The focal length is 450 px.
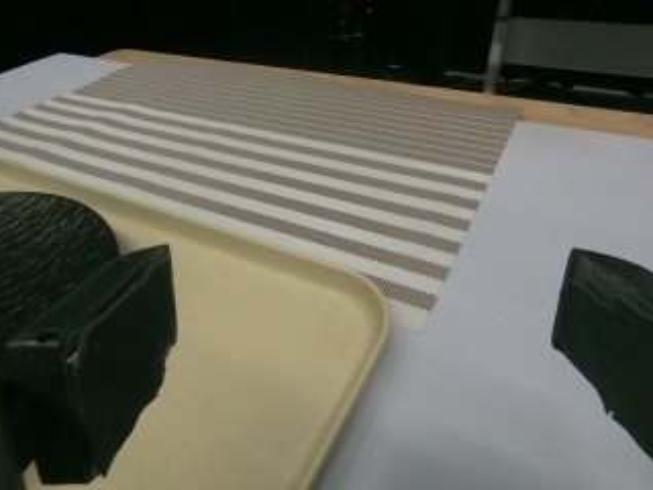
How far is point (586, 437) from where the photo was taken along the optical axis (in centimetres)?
16.6

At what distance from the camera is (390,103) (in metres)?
0.414

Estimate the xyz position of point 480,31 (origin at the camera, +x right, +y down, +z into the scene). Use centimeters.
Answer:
(53.7, -74.4, 154.6)

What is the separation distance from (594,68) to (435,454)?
1675 mm

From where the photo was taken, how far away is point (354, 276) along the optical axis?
0.218 m

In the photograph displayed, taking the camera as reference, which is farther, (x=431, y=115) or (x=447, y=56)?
(x=447, y=56)

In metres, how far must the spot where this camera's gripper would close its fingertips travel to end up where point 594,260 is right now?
0.053

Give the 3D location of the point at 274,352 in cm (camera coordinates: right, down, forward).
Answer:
(-2.4, 4.8, 20.0)

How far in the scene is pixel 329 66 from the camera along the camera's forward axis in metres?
1.692

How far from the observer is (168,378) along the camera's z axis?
19.2 centimetres

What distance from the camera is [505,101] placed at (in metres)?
0.443

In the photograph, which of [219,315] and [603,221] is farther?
[603,221]

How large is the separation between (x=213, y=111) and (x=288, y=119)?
0.078m

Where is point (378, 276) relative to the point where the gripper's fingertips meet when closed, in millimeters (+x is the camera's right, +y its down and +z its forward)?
(21, 10, 125)

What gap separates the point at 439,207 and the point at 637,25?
59.41 inches

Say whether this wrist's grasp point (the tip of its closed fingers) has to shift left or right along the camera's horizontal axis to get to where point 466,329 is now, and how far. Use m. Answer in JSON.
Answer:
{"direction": "right", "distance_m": 0.058}

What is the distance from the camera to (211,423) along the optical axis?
176 millimetres

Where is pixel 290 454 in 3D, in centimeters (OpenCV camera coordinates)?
(-1.3, 7.8, 16.5)

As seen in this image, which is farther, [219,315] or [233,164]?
[233,164]

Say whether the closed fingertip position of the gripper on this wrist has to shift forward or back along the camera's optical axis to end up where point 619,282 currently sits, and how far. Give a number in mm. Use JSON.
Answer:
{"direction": "back", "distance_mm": 38}

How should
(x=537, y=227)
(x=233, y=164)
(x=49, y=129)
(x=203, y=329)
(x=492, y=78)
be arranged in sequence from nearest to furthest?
(x=203, y=329) → (x=537, y=227) → (x=233, y=164) → (x=49, y=129) → (x=492, y=78)

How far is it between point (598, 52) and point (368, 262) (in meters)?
1.582

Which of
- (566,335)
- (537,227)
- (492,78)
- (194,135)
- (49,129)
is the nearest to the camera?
(566,335)

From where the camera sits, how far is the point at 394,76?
2015mm

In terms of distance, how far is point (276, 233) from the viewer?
0.269 metres

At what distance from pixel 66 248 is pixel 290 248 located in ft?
0.400

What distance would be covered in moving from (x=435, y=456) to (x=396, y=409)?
0.074 ft
